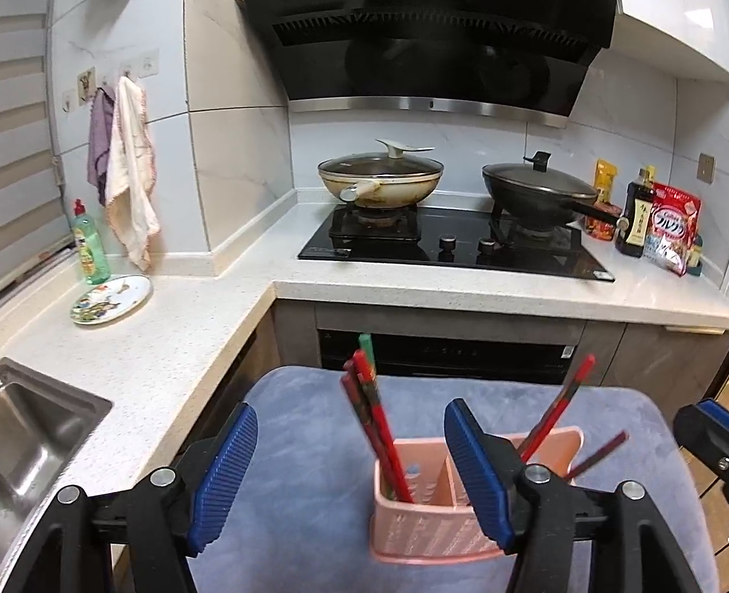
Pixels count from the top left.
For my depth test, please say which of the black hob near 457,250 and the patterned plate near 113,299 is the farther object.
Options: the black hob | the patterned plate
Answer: the black hob
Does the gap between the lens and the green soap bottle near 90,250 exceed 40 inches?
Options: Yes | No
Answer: No
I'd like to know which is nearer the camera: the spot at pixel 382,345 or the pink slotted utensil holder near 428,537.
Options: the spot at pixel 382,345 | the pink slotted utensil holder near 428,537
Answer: the pink slotted utensil holder near 428,537
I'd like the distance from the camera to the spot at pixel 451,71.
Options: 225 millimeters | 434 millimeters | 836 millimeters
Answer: 836 millimeters
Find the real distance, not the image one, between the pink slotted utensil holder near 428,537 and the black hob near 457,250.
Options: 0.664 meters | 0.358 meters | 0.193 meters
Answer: 0.664 meters
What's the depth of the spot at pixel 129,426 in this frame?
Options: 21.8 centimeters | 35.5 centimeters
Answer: 35.5 centimeters
